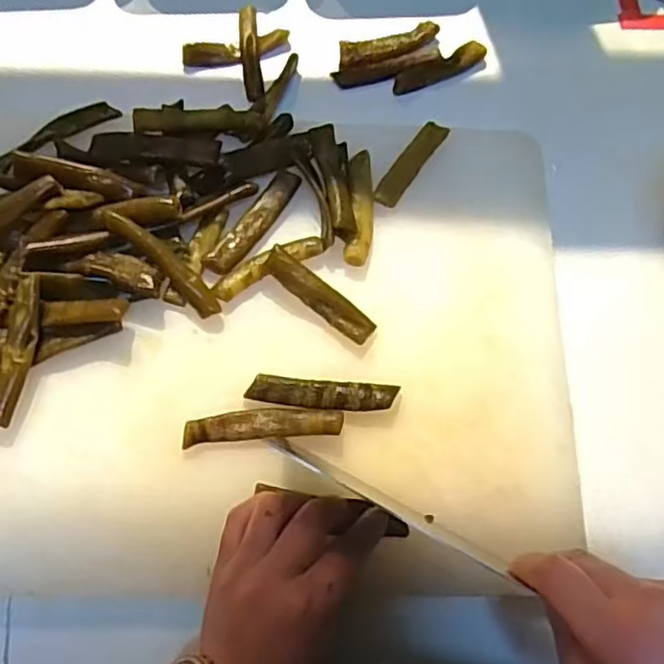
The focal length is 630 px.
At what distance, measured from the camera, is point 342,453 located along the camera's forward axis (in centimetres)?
39.5

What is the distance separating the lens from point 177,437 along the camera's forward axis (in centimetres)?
38.8

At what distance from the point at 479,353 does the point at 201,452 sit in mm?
192

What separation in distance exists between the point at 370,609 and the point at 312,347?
0.162m

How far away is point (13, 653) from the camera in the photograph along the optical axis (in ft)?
1.218

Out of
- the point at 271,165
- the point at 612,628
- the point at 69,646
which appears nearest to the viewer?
the point at 612,628

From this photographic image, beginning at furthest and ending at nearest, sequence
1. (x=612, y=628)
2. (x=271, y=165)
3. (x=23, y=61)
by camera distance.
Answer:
(x=23, y=61), (x=271, y=165), (x=612, y=628)

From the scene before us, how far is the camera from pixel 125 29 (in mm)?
518

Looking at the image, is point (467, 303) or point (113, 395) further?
point (467, 303)

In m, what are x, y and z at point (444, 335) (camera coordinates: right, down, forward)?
(0.076, 0.003, 0.427)

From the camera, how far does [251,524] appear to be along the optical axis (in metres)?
0.340

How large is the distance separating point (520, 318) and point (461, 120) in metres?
0.176

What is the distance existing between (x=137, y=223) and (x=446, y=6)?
32.8 centimetres

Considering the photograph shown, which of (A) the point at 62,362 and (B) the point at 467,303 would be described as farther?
(B) the point at 467,303

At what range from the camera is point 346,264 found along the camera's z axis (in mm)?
433

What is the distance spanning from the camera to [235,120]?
44.8cm

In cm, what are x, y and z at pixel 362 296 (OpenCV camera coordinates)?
(2.0, -2.4, 42.9)

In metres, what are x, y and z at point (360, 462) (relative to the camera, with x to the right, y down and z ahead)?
(0.018, 0.082, 0.394)

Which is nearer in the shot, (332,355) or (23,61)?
(332,355)

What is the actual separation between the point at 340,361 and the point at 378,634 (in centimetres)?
16.6

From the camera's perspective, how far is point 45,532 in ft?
1.201

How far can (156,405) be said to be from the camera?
1.292 ft
